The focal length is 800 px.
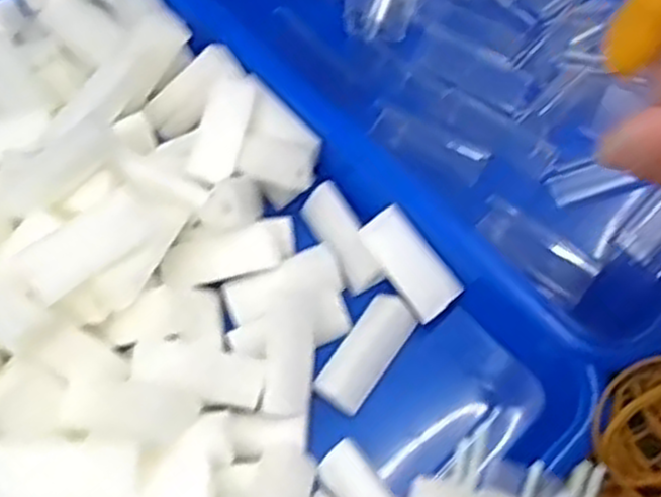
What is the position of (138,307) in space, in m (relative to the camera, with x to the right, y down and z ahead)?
(-0.067, 0.020, 0.301)

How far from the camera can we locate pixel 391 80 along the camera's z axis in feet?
1.197

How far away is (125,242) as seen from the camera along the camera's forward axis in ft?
1.006

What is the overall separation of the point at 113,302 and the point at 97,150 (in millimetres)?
56

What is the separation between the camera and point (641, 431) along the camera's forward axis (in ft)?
0.979

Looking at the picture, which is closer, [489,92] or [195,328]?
[195,328]

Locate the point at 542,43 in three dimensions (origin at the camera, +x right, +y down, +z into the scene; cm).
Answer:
(9.7, -9.4, 35.3)

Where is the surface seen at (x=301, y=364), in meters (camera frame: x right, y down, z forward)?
(-0.009, 0.043, 0.306)

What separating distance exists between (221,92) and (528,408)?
178 mm

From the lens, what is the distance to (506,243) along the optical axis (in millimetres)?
343

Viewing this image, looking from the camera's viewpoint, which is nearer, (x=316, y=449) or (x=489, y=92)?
(x=316, y=449)

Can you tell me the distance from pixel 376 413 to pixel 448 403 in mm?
29

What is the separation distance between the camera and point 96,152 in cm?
30.7

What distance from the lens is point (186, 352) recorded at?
29.7 centimetres

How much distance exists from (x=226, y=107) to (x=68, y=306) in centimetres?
10.0

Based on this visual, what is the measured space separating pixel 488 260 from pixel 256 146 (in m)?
0.110

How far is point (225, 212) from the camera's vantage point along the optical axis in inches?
12.21

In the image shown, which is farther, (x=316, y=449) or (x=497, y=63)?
(x=497, y=63)

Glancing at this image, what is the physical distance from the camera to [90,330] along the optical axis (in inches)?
12.19

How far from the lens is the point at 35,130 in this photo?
0.330 m
